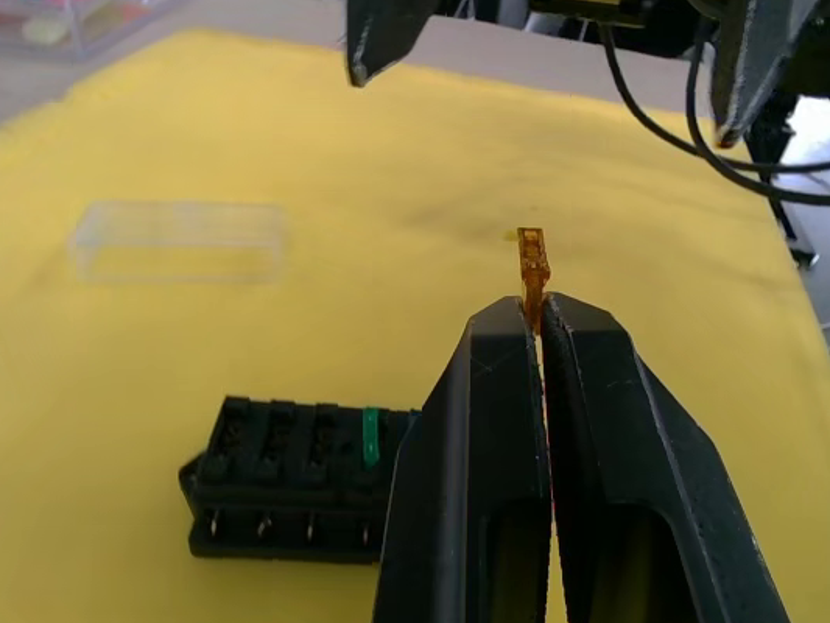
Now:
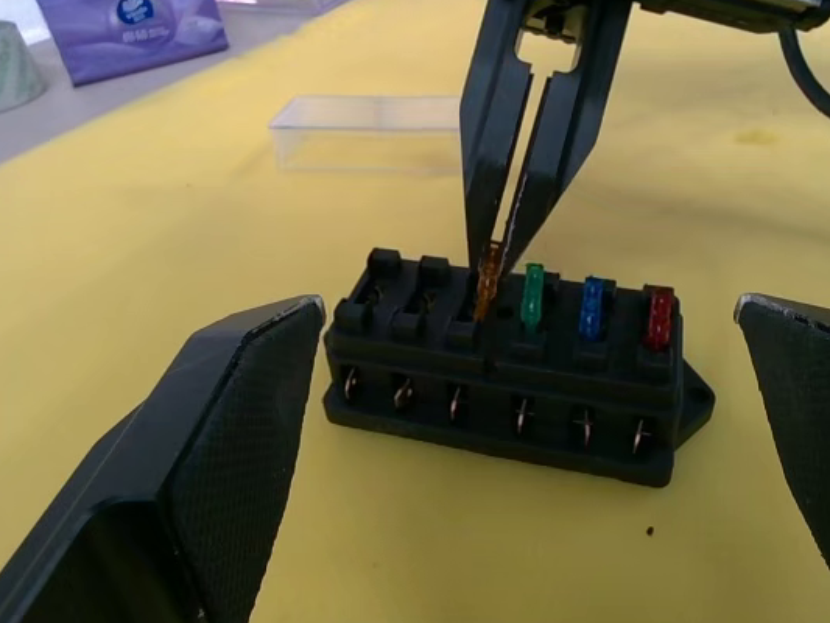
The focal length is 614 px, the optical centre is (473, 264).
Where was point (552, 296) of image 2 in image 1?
[384, 429]
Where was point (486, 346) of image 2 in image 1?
[335, 480]
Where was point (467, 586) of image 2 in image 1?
out of view
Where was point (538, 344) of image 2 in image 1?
[377, 476]
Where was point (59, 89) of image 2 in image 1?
out of view
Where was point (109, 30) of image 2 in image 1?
out of view
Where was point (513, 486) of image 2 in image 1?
[362, 586]
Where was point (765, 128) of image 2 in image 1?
[524, 225]
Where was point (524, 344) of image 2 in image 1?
[366, 477]
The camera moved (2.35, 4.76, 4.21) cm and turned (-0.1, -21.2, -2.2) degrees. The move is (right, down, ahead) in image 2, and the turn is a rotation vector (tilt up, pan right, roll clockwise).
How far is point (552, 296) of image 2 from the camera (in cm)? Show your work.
In image 1: (384, 429)
Lens distortion: small
Without the rotation = (384, 429) rotated by (0.1, 21.2, 2.2) degrees = (608, 431)
Disparity in y = 431 - 296 = 135 px
Pixels from centre = 431 - 264 = 167 px
Depth = (focal length * move down - pixels from centre * move ahead) / disparity = (614 * 4.76 - 167 * 4.21) / 135 = (2922.64 - 703.07) / 135 = 2219.57 / 135 = 16.4 cm
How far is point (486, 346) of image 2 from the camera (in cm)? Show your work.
In image 1: (335, 480)
Lens distortion: small
Without the rotation = (335, 480) rotated by (0.1, 21.2, 2.2) degrees = (557, 474)
Disparity in y = 474 - 346 = 128 px
Pixels from centre = 474 - 264 = 210 px
Depth = (focal length * move down - pixels from centre * move ahead) / disparity = (614 * 4.76 - 210 * 4.21) / 128 = (2922.64 - 884.1) / 128 = 2038.54 / 128 = 15.9 cm
